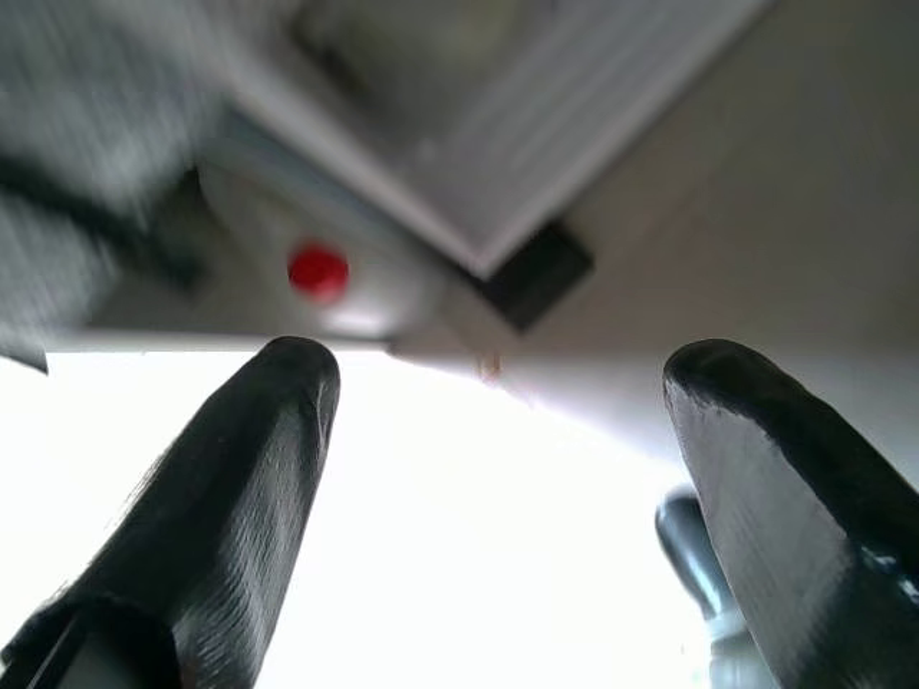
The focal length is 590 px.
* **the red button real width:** 5 centimeters
